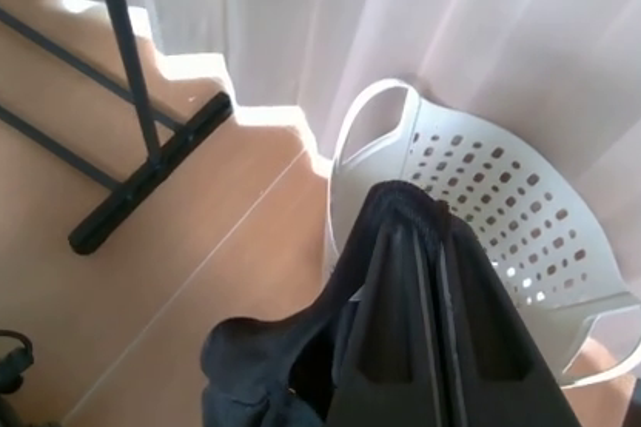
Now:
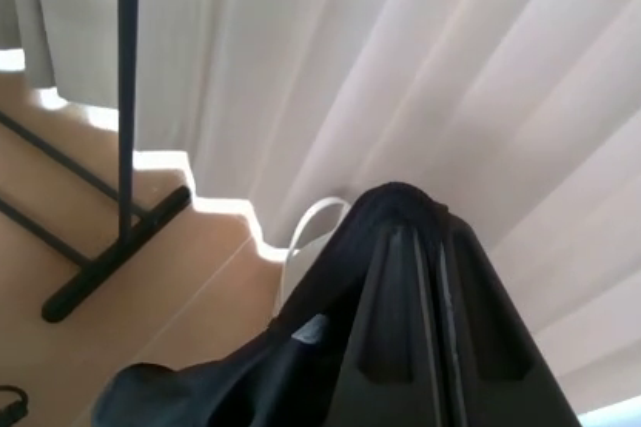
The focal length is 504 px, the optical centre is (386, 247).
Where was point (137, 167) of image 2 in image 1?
[168, 75]
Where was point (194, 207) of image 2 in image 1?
[237, 119]
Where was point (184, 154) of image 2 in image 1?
[219, 58]
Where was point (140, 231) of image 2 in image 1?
[175, 148]
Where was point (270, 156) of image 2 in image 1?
[316, 40]
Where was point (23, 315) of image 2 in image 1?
[51, 247]
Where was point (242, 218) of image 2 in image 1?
[293, 129]
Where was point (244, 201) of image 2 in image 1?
[294, 108]
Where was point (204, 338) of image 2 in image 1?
[253, 269]
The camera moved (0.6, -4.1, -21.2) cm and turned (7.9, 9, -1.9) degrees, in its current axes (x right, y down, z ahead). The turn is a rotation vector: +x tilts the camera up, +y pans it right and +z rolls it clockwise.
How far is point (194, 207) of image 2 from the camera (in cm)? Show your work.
Match in image 1: (237, 119)
Lens distortion: small
With the camera's turn undone = (237, 119) rotated by (-7.9, -9, 1.9) degrees = (155, 179)
Shift in x = 155 - 194 = -39 px
Pixels from centre = 155 - 386 = -231 px
Depth = (focal length * move right - pixels from centre * move ahead) / shift = (504 * 0.6 - (-231) * (-21.2)) / (-39) = (302.4 - 4897.2) / (-39) = -4594.8 / (-39) = 117.8 cm
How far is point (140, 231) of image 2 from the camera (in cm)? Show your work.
Match in image 1: (175, 148)
Lens distortion: small
With the camera's turn undone = (175, 148) rotated by (-7.9, -9, 1.9) degrees = (82, 205)
Shift in x = 82 - 140 = -58 px
Pixels from centre = 82 - 386 = -304 px
Depth = (focal length * move right - pixels from centre * move ahead) / shift = (504 * 0.6 - (-304) * (-21.2)) / (-58) = (302.4 - 6444.8) / (-58) = -6142.4 / (-58) = 105.9 cm
